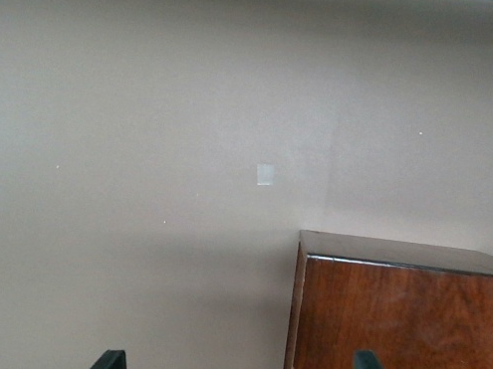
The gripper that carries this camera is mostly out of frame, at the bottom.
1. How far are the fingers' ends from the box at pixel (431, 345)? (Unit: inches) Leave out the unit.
10.4
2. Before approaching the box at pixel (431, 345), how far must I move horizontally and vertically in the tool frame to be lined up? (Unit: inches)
right: 6.6 / down: 2.9
